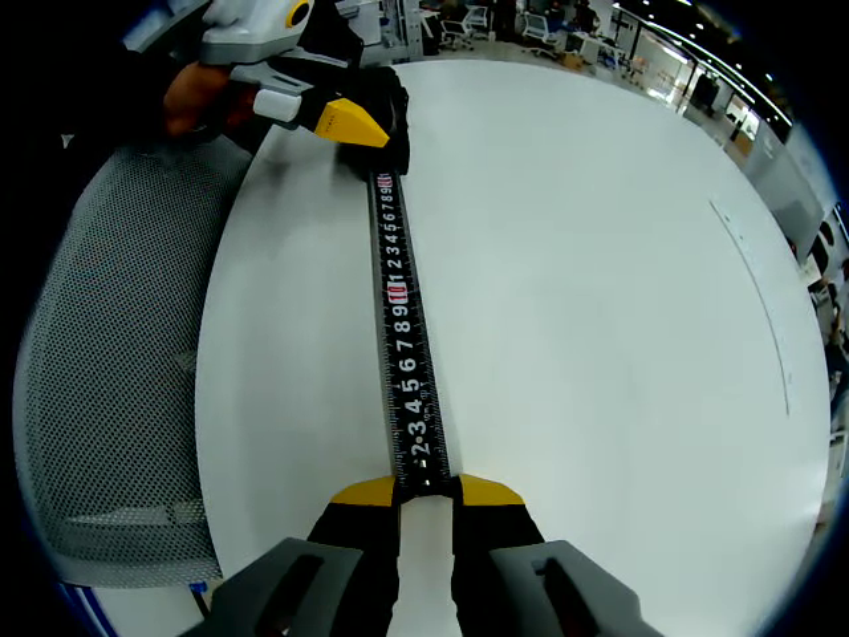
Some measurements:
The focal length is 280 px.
the black tape measure grasp width:
22 millimetres
depth of the black tape measure:
117 millimetres
